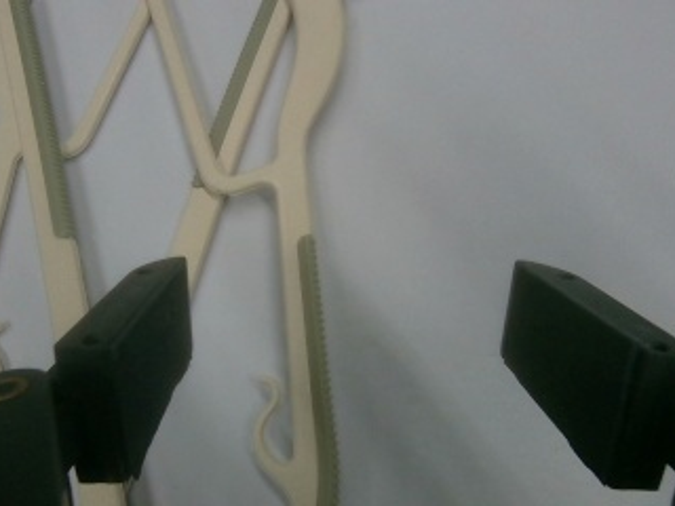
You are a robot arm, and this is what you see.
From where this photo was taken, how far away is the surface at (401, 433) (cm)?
14.3 centimetres.
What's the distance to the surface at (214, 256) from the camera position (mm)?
155 millimetres.
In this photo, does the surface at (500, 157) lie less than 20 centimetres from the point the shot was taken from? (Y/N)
Y.
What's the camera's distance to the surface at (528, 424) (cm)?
14.7 centimetres.
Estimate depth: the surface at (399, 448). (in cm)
14.2 centimetres.
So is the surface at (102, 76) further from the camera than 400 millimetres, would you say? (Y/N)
N.
